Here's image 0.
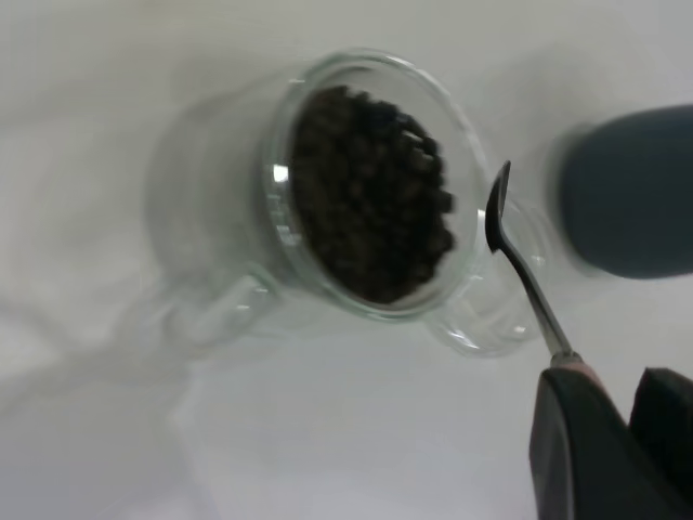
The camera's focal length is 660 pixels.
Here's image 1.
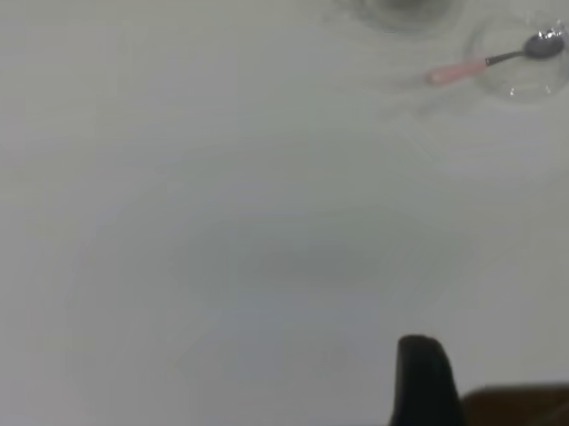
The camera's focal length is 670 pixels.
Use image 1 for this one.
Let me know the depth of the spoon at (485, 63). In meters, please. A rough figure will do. 0.57
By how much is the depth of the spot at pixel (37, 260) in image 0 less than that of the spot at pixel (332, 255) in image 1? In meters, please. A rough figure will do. 0.27
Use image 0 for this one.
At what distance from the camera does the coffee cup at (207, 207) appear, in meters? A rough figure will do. 0.27
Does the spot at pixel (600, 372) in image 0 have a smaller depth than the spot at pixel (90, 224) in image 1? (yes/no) yes
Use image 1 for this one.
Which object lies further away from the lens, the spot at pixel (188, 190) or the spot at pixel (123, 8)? spot at pixel (123, 8)
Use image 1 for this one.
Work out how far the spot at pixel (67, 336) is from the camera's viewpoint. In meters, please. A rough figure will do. 0.49
